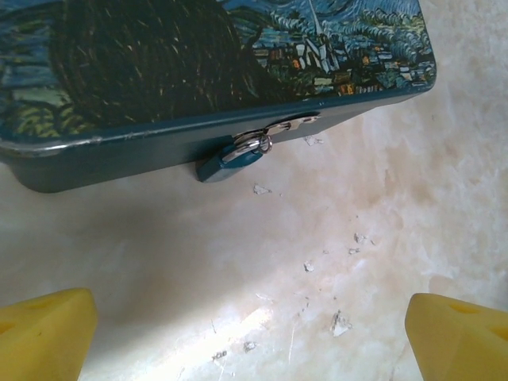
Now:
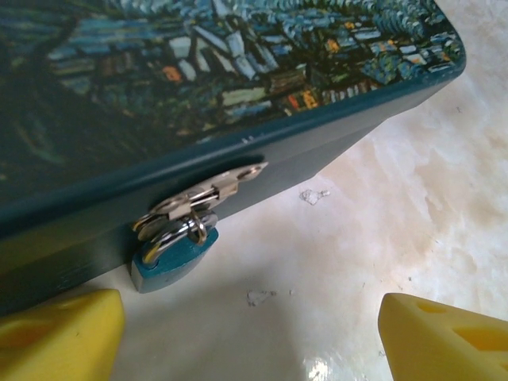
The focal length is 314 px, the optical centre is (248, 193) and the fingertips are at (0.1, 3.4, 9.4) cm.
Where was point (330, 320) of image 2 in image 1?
[300, 220]
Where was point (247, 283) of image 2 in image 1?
[256, 179]
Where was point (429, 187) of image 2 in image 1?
[390, 164]
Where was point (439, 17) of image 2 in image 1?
[428, 50]
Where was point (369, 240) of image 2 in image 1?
[339, 182]
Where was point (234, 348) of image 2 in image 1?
[239, 214]
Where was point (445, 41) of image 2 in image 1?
[427, 67]
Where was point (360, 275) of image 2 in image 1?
[326, 201]
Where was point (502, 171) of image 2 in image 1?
[446, 173]
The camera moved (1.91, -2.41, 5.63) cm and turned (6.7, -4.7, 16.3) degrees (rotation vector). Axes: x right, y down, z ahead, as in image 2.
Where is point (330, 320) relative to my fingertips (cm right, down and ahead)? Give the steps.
Match in image 1: (300, 220)
Lens distortion: small
Without the rotation = (300, 220) rotated by (-6.7, 4.7, -16.3) degrees = (339, 238)
Parallax in y = 238 - 320 = -82 px
Pixels from centre = 238 - 193 = 45 px
Depth = (focal length * move down - pixels from centre * move ahead) / parallax = (314 * (-2.41) - 45 * 5.63) / (-82) = (-756.74 - 253.35) / (-82) = -1010.09 / (-82) = 12.3 cm
Right of the camera = (x - centre x) * depth / focal length = (330 - 248) * 12.3 / 314 = 3.2 cm
Down from the camera = (y - centre y) * depth / focal length = (320 - 193) * 12.3 / 314 = 5.0 cm
Offset = (right, down, depth) - fingertips = (3.2, 5.0, 12.3) - (0.1, 3.4, 9.4) = (3.1, 1.6, 2.9) cm
Would the fingertips close on that exact spot? no
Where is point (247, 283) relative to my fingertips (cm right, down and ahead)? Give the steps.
Match in image 1: (256, 179)
Lens distortion: small
Without the rotation = (256, 179) rotated by (-6.7, 4.7, -16.3) degrees = (283, 210)
Parallax in y = 210 - 283 = -73 px
Pixels from centre = 210 - 193 = 17 px
Depth = (focal length * move down - pixels from centre * move ahead) / parallax = (314 * (-2.41) - 17 * 5.63) / (-73) = (-756.74 - 95.71) / (-73) = -852.45 / (-73) = 11.7 cm
Right of the camera = (x - centre x) * depth / focal length = (247 - 248) * 11.7 / 314 = 0.0 cm
Down from the camera = (y - centre y) * depth / focal length = (283 - 193) * 11.7 / 314 = 3.4 cm
Offset = (right, down, depth) - fingertips = (0.0, 3.4, 11.7) - (0.1, 3.4, 9.4) = (-0.1, 0.0, 2.3) cm
Would the fingertips close on that exact spot? no
